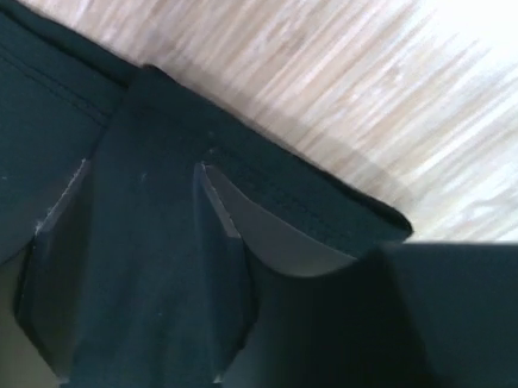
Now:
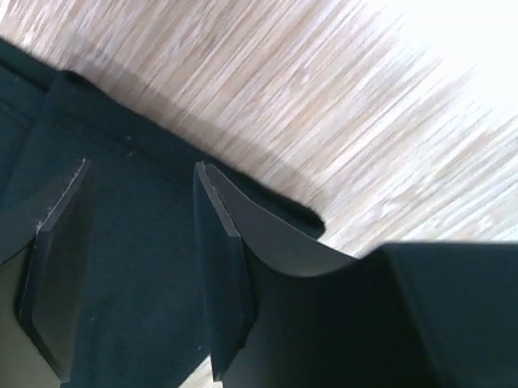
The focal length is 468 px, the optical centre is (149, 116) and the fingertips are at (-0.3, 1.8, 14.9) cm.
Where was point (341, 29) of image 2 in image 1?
[440, 27]
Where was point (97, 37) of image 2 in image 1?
[180, 33]
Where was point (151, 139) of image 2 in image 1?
[231, 135]
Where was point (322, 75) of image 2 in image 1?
[416, 74]
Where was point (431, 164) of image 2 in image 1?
out of view
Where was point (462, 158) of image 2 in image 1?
out of view
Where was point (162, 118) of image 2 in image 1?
[245, 114]
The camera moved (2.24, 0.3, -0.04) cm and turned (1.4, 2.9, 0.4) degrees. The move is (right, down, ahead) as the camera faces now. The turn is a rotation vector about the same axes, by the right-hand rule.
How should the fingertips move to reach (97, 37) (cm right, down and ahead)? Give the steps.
In image 1: (180, 33)
Lens distortion: small
Corrected for the turn = (180, 33) rotated by (-1.4, -2.9, -0.4) degrees = (156, 45)
Parallax in x = 156 - 97 = 59 px
Pixels from centre = 156 - 149 = 7 px
Depth = (focal length × move right - pixels from centre × move ahead) / parallax = (468 × 2.24 - 7 × (-0.04)) / 59 = (1048.32 - (-0.28)) / 59 = 1048.6 / 59 = 17.8 cm
Right of the camera = (x - centre x) × depth / focal length = (97 - 149) × 17.8 / 468 = -2.0 cm
Down from the camera = (y - centre y) × depth / focal length = (37 - 116) × 17.8 / 468 = -3.0 cm
From the fingertips = (right, down, depth) - fingertips = (-2.0, -3.0, 17.8) - (-0.3, 1.8, 14.9) = (-1.7, -4.8, 2.9) cm
Between the fingers? no
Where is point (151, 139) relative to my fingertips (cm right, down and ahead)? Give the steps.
In image 1: (231, 135)
Lens distortion: small
Corrected for the turn = (231, 135) rotated by (-1.4, -2.9, -0.4) degrees = (207, 146)
Parallax in x = 207 - 151 = 56 px
Pixels from centre = 207 - 149 = 58 px
Depth = (focal length × move right - pixels from centre × move ahead) / parallax = (468 × 2.24 - 58 × (-0.04)) / 56 = (1048.32 - (-2.32)) / 56 = 1050.64 / 56 = 18.8 cm
Right of the camera = (x - centre x) × depth / focal length = (151 - 149) × 18.8 / 468 = 0.1 cm
Down from the camera = (y - centre y) × depth / focal length = (139 - 116) × 18.8 / 468 = 0.9 cm
From the fingertips = (right, down, depth) - fingertips = (0.1, 0.9, 18.8) - (-0.3, 1.8, 14.9) = (0.4, -0.9, 3.9) cm
Between the fingers? no
